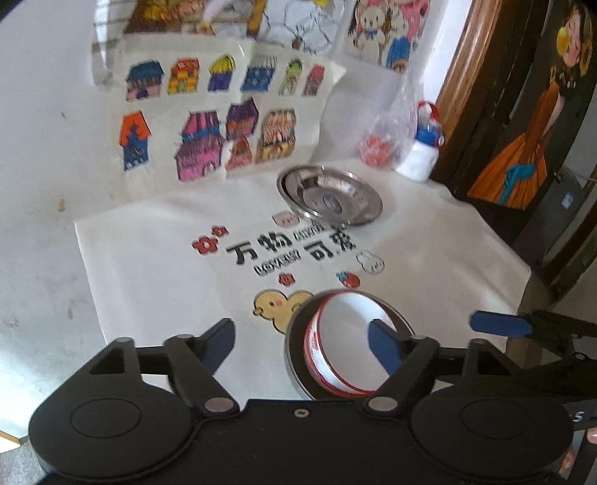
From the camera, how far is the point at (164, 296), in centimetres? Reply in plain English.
Along the camera's viewing axis, the point at (164, 296) is 26.4 cm out.
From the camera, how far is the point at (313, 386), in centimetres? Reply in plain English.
Along the camera's viewing axis, the point at (313, 386) is 18.8 cm out.
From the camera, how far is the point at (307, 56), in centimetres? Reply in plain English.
Along the camera's viewing axis, the point at (307, 56) is 36.4 cm out.
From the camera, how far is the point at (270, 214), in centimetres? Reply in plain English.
Along the camera's viewing axis, the point at (270, 214) is 40.1 cm out.
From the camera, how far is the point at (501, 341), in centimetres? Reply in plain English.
Along the camera's viewing axis, the point at (501, 341) is 32.5 cm out.
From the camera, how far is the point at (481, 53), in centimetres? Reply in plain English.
Along the camera's viewing axis, the point at (481, 53) is 43.4 cm out.
